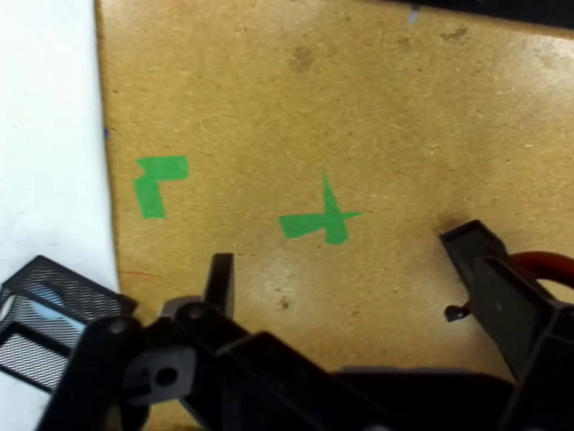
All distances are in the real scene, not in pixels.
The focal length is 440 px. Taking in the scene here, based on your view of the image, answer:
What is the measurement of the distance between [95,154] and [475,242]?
0.339m

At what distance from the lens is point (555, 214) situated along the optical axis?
1.313 feet

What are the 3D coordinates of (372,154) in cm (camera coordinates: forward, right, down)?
(38.6, 7.5, -5.3)

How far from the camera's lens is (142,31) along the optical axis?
0.354 meters

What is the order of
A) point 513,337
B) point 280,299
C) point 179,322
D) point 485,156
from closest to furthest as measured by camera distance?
point 179,322, point 513,337, point 485,156, point 280,299

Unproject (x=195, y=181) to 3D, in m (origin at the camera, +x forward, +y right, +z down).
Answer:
(0.399, -0.084, -0.031)

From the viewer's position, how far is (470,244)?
375 millimetres

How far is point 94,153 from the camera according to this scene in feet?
1.273

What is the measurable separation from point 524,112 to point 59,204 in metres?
0.418

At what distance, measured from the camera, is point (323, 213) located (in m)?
0.408

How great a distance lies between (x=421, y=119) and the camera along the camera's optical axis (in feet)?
1.224

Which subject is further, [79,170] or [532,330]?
[79,170]

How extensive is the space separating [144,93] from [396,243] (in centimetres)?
26.3

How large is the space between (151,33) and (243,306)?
10.50 inches

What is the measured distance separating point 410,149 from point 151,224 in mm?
248

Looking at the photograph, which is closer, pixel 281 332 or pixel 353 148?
pixel 353 148

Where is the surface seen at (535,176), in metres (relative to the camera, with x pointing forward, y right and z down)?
(0.388, 0.215, -0.033)

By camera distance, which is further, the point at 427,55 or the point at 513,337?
the point at 427,55

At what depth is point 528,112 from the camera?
36.8 centimetres

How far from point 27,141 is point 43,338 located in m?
0.216

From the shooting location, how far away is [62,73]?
14.29 inches

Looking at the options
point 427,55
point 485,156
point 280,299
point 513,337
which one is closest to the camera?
point 513,337

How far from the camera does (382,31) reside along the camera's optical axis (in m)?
0.349
